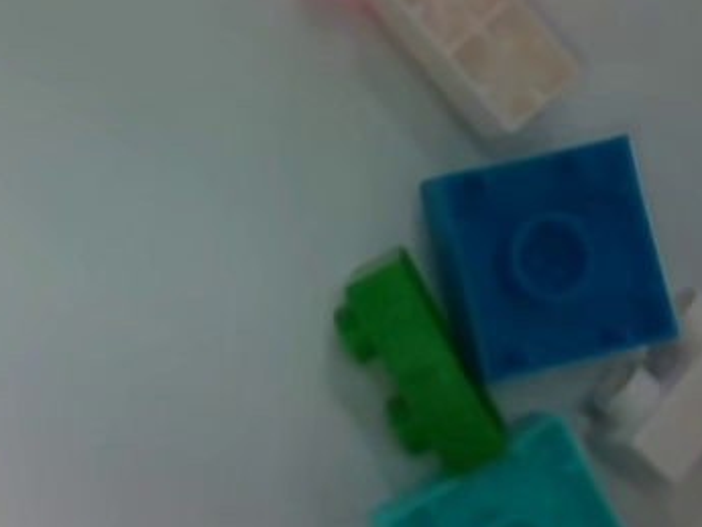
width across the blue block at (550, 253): 3 cm
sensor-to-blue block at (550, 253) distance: 19 cm
